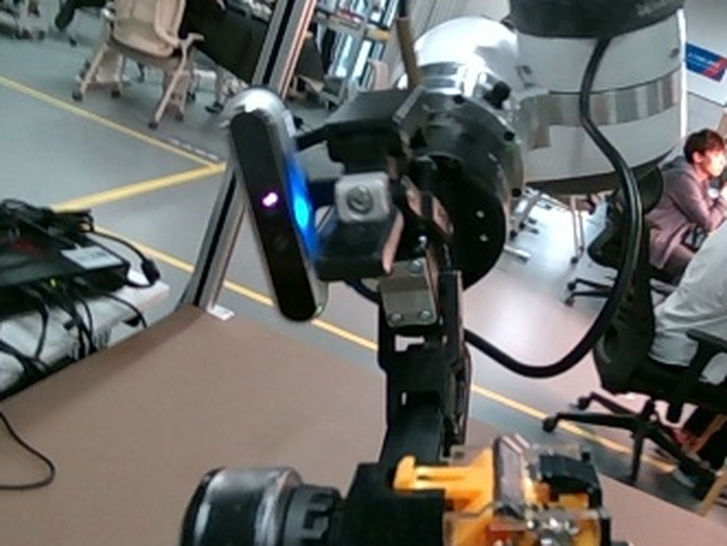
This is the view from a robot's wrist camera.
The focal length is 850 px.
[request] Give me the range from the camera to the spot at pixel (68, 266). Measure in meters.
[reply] 1.221 meters
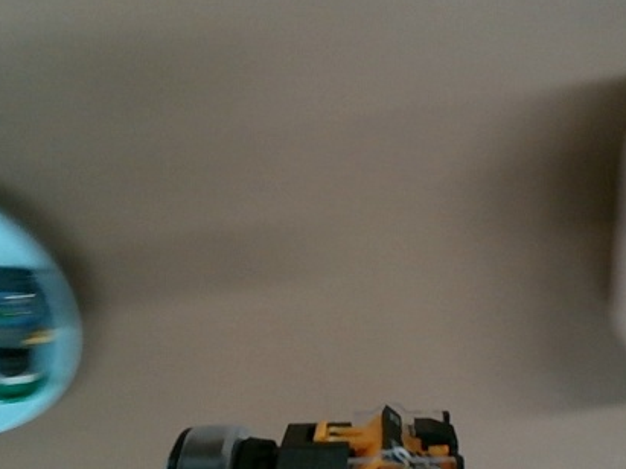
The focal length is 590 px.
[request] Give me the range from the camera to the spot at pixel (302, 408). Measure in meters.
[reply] 0.426 meters
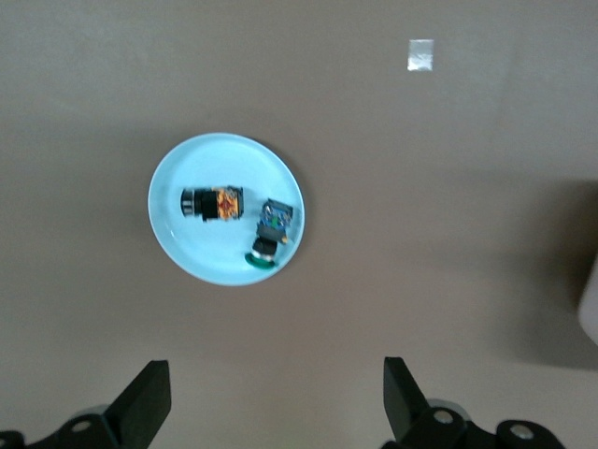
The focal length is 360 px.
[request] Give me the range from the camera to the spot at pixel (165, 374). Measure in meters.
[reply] 0.147 meters
